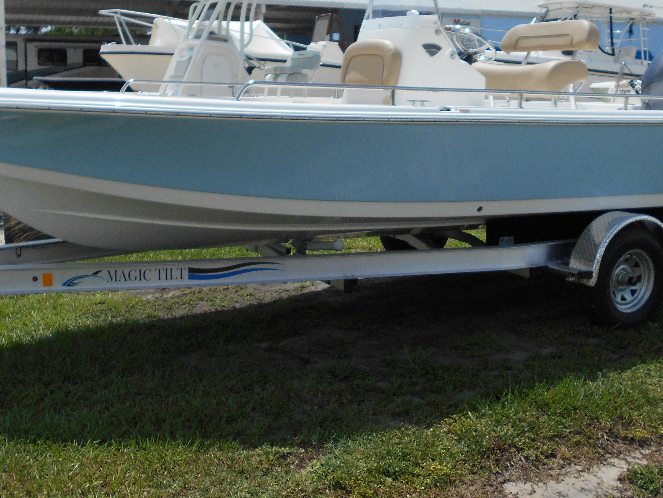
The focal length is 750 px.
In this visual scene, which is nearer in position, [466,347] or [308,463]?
[308,463]

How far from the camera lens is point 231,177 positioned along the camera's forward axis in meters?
3.98

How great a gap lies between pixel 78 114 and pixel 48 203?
23.6 inches

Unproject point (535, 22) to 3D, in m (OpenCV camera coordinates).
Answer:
(2.14, -2.37, 7.68)

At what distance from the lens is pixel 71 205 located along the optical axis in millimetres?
4032

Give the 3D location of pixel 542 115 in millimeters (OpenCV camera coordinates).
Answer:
(1298, -820, 4556)

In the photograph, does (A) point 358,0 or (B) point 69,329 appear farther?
(A) point 358,0

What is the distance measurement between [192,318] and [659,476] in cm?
324

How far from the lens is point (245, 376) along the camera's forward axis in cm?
430

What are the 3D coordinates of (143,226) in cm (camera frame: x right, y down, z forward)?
(-106, -13, 421)

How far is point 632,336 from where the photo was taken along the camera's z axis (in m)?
4.93

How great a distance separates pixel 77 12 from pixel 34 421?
61.0 ft

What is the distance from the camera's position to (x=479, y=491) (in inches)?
124

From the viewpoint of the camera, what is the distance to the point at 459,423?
3642mm

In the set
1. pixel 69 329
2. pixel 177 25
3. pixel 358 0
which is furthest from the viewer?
pixel 358 0

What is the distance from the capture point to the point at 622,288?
5.18 metres

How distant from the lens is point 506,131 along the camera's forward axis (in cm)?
449

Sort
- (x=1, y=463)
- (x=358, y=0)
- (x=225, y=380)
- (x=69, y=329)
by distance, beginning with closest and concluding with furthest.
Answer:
(x=1, y=463), (x=225, y=380), (x=69, y=329), (x=358, y=0)

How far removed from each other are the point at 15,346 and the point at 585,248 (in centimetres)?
365

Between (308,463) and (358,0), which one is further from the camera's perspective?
(358,0)

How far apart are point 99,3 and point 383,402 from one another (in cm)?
1720

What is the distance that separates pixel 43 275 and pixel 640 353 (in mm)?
3525

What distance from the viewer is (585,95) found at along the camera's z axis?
4.96m
